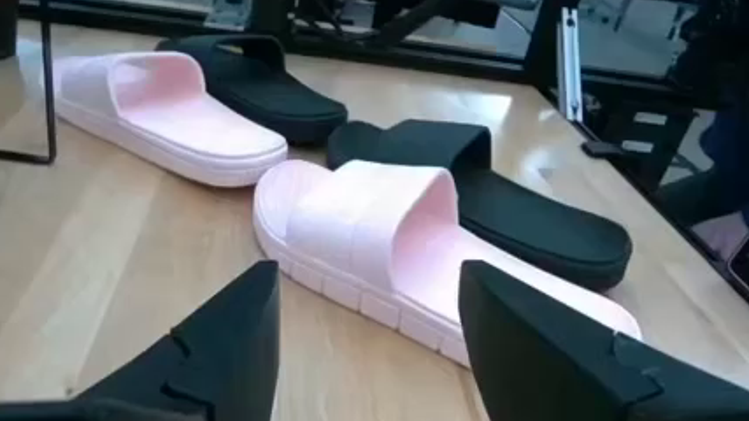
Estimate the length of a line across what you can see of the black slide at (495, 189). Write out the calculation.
Physical size ≈ 23.2 cm
Edges: (353, 121), (631, 255)
Apparent size = √((631 - 353)² + (255 - 121)²) = 309 px
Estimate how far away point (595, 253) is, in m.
0.363
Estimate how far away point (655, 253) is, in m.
0.434
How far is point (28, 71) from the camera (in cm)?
55.8
